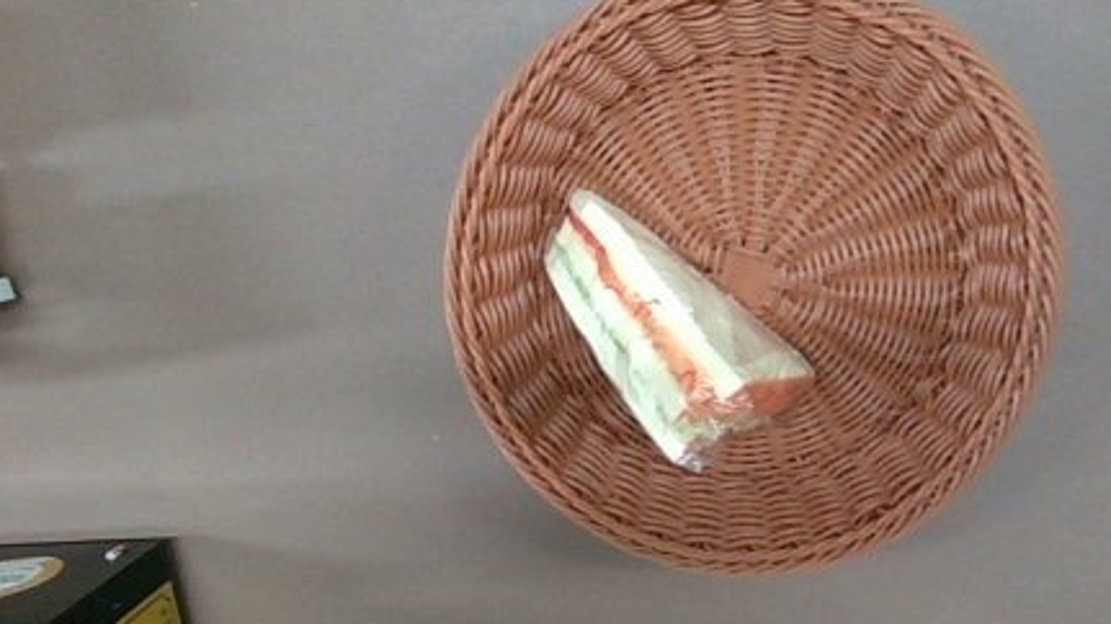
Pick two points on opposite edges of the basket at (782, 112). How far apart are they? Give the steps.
Physical size ≈ 28.9 cm
Edges: (457, 191), (1047, 339)
Apparent size = √((1047 - 457)² + (339 - 191)²) = 608 px
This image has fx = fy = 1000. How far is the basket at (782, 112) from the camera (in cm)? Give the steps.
Depth = focal length × physical size / apparent size = 1000 × 28.9 / 608 = 47.5 cm
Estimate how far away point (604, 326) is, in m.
0.467
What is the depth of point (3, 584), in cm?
53.6
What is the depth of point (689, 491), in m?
0.545
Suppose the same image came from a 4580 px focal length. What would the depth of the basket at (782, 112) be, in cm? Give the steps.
Depth = focal length × physical size / apparent size = 4580 × 28.9 / 608 = 217.7 cm
